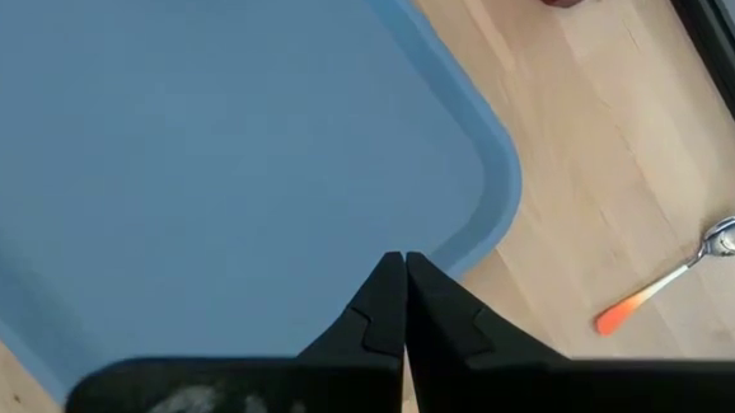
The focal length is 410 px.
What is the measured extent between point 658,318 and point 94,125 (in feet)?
1.61

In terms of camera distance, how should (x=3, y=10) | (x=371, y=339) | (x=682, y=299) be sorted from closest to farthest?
(x=371, y=339)
(x=3, y=10)
(x=682, y=299)

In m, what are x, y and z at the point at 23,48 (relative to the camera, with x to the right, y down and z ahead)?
(-0.252, -0.116, 0.298)

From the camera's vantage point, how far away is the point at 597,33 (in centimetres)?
34.8

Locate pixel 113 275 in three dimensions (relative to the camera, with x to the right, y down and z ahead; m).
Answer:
(-0.192, 0.052, 0.309)

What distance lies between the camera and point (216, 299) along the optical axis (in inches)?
12.49

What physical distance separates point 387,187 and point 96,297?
23.6cm

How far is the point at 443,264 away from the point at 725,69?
0.30m

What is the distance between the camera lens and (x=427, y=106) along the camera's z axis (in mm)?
332

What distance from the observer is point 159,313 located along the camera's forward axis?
0.31 meters

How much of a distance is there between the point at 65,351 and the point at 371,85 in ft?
1.01

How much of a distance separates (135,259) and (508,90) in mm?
325

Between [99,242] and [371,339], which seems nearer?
[371,339]

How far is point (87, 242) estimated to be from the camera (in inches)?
12.09

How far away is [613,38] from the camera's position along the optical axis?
13.75 inches

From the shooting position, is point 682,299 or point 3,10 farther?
point 682,299

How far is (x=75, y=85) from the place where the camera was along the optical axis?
30.3 centimetres

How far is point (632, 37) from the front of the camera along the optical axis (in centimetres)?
35.1

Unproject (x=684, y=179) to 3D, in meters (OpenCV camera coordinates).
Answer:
(0.281, -0.024, 0.359)

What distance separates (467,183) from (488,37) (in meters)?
0.12

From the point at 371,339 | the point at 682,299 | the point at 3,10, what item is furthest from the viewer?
the point at 682,299

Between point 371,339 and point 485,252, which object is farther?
point 485,252

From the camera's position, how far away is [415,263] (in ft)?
0.32
